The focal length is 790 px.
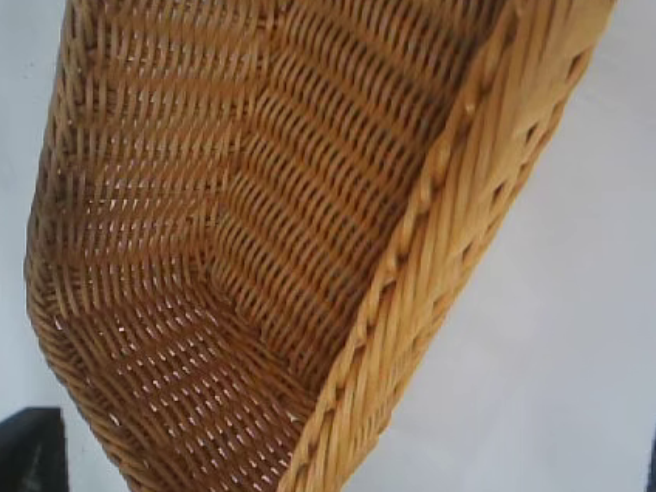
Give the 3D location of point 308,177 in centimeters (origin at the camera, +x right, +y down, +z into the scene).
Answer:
(-0.8, -2.9, 34.0)

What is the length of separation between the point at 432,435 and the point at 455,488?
0.85 inches

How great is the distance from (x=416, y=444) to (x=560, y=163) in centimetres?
12.9

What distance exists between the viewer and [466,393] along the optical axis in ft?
0.979

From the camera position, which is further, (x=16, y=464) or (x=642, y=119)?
(x=642, y=119)

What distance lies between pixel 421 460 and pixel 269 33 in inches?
7.50

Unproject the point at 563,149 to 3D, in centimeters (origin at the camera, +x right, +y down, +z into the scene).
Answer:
(7.8, -3.2, 26.0)

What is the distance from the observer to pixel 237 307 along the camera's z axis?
1.260 feet

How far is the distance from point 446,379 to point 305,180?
0.104 metres

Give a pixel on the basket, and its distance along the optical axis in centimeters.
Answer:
(310, 215), 34.3 centimeters

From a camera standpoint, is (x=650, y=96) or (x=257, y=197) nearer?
(x=650, y=96)

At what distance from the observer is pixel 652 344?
0.805 ft

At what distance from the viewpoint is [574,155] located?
0.843 ft

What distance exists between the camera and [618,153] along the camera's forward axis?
0.810 ft

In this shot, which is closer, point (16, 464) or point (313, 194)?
point (16, 464)

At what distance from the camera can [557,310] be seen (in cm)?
26.7

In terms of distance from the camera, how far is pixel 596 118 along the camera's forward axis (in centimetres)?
25.1

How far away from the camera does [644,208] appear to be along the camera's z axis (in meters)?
0.243
